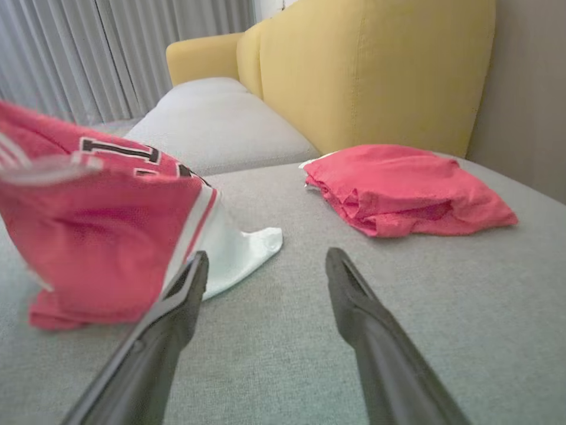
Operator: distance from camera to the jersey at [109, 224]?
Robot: Looks like 20.0 centimetres.
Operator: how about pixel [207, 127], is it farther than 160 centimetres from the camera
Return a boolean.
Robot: false
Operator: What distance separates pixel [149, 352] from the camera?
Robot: Roughly 6.6 centimetres from the viewpoint.
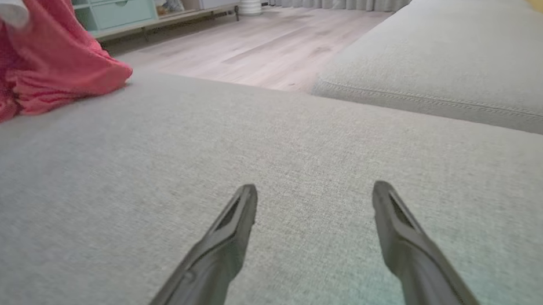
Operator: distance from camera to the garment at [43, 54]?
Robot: Looks like 34.8 centimetres.
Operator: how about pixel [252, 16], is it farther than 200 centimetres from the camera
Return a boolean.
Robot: true
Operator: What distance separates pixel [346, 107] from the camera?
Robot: Roughly 30.6 centimetres from the viewpoint.
